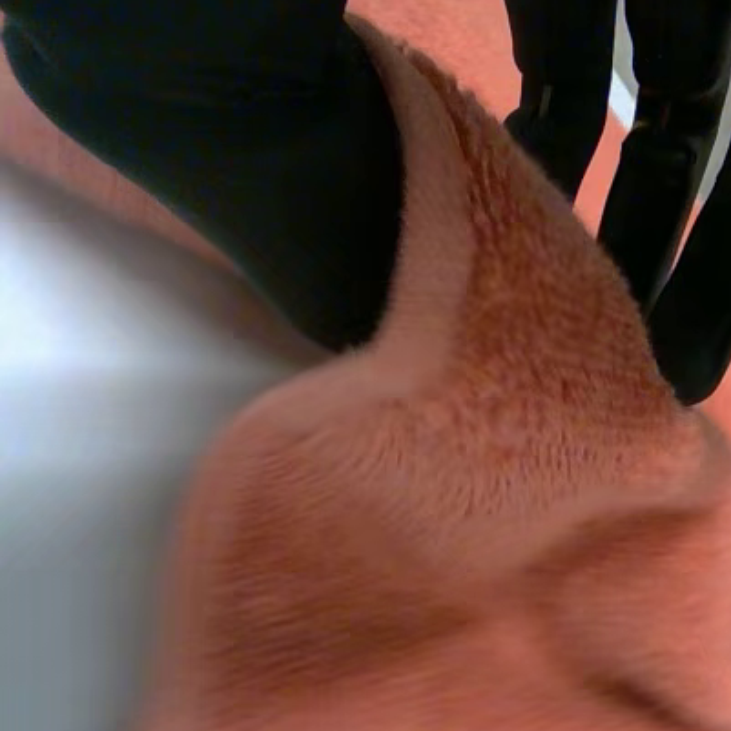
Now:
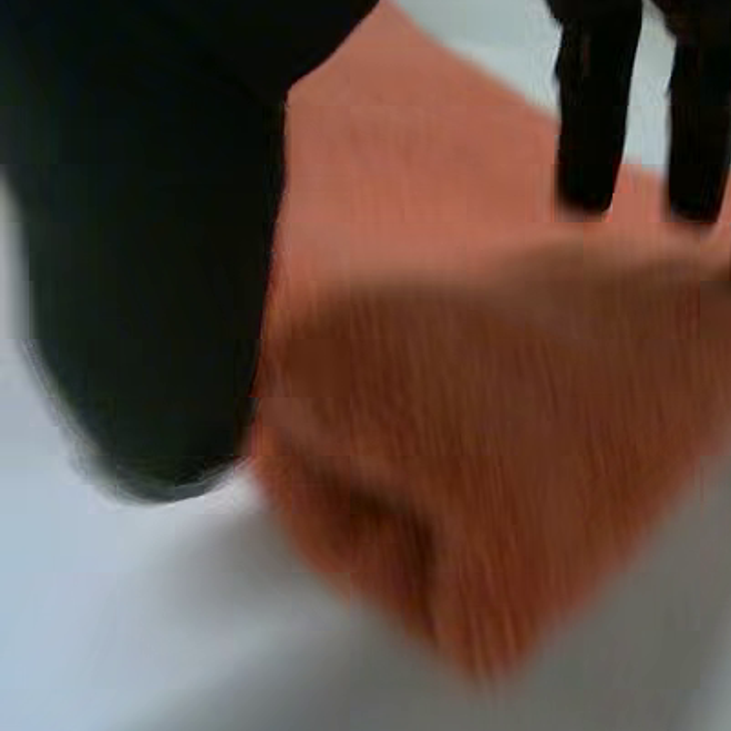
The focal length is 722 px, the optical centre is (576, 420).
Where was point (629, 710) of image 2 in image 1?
out of view
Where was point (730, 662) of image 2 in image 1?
out of view
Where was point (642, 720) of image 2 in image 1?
out of view
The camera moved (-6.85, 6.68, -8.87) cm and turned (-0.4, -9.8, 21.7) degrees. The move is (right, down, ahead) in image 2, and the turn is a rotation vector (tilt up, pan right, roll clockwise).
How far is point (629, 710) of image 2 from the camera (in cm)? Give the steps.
In image 1: out of view, so can't triangulate
Depth ≈ 13.3 cm
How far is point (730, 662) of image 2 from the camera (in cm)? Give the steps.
In image 1: out of view, so can't triangulate
Depth ≈ 14.9 cm
